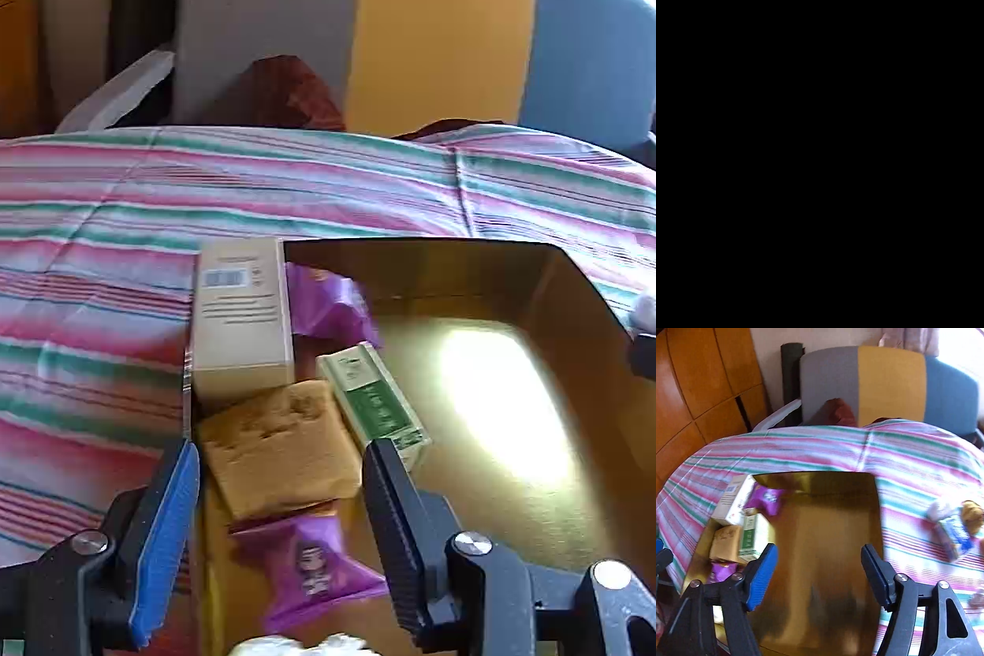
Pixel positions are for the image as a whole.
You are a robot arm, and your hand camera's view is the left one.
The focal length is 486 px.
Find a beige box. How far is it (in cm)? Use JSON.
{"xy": [243, 315], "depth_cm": 25.3}
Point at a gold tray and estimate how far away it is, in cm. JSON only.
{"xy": [591, 402], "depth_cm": 28.5}
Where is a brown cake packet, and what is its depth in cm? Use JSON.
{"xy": [283, 449], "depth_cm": 21.8}
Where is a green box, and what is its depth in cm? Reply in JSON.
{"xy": [374, 402], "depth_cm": 23.9}
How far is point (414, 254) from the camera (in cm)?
32.6
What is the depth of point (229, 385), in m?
0.239
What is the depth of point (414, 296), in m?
0.350
